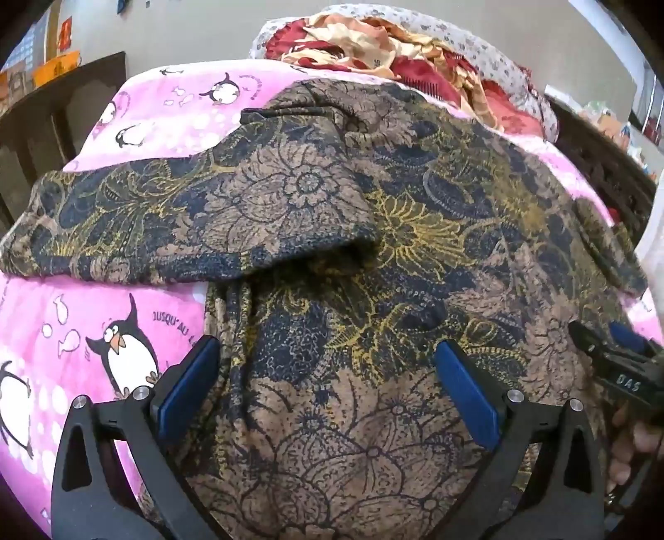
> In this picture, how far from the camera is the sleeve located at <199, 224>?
13.3cm
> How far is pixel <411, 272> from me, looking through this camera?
14.5cm
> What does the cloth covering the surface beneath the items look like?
It is a pink cloth printed with cartoon penguins.
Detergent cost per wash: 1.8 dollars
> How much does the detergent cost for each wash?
The detergent costs 1.8 dollars per wash.
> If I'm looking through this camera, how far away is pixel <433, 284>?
14.2cm
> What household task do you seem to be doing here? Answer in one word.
Folding
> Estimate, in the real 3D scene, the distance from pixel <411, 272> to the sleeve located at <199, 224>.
12.7cm
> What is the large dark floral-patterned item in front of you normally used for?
It is a garment, normally worn as clothing.
